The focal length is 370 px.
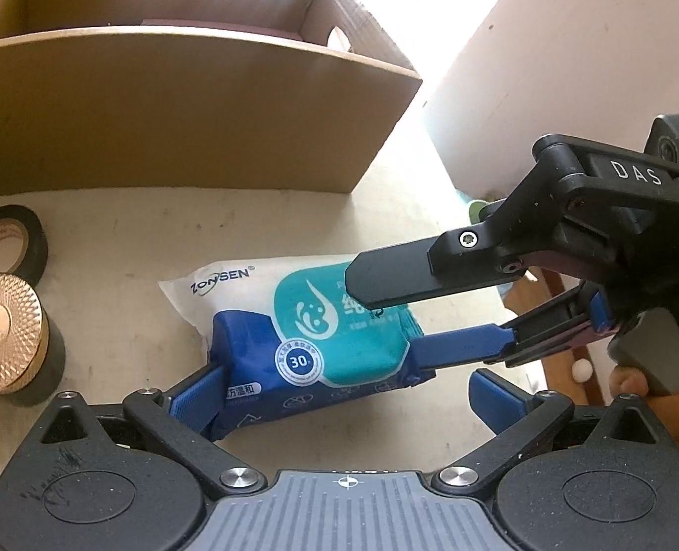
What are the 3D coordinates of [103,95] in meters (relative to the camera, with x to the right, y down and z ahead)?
(-0.131, -0.100, 0.155)

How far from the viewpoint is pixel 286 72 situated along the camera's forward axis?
186 millimetres

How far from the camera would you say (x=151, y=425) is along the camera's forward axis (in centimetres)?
7.5

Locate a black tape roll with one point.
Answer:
(1,245)

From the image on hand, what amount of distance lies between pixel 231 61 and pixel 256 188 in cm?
11.6

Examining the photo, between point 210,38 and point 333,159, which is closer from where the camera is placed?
point 210,38

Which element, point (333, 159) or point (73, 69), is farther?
point (333, 159)

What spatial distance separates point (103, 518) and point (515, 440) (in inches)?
3.30

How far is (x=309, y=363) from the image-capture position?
0.163m

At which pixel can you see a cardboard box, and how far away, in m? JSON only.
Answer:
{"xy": [151, 107], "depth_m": 0.176}

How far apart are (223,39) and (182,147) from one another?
0.266 ft

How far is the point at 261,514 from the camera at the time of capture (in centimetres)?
5.1

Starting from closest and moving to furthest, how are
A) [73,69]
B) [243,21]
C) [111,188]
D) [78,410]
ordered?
[78,410] < [73,69] < [111,188] < [243,21]

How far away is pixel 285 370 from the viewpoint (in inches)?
6.16

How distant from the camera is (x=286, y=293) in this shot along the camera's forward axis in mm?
174

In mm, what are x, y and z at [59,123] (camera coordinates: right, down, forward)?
(-163, -90, 155)

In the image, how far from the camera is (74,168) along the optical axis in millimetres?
190

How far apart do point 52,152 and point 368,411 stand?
0.267 m

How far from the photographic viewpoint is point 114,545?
37mm
